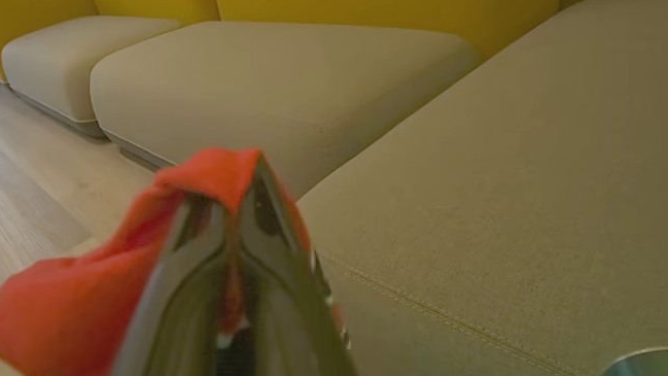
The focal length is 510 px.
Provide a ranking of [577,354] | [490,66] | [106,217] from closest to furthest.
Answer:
[577,354]
[490,66]
[106,217]

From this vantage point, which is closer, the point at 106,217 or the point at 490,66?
the point at 490,66

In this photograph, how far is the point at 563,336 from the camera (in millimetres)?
468

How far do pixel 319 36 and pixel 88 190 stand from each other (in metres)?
0.89

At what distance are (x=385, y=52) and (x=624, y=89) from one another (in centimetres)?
48.3

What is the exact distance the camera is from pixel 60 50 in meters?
1.80

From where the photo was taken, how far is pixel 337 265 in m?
0.60

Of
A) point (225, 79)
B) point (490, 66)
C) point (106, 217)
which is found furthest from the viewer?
point (106, 217)

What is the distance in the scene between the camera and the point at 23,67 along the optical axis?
209.9 cm

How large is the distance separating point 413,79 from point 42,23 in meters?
2.34

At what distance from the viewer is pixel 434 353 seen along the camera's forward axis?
520 mm

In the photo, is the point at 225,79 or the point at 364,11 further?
the point at 364,11

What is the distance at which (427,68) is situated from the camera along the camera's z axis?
1091mm

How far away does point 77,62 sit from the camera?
1669mm

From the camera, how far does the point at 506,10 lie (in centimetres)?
122.2

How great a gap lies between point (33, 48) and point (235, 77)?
4.849 feet

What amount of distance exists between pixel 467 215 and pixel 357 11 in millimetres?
1034

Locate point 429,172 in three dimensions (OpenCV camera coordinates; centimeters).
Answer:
(11.7, -2.2, 66.5)

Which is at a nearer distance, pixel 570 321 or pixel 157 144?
pixel 570 321

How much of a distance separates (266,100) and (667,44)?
70.6cm

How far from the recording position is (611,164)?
0.61m

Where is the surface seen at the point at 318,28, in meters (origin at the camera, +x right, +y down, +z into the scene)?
(-0.043, -0.448, 1.378)

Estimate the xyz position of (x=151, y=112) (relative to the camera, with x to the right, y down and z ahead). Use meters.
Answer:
(-0.511, -0.207, 1.339)
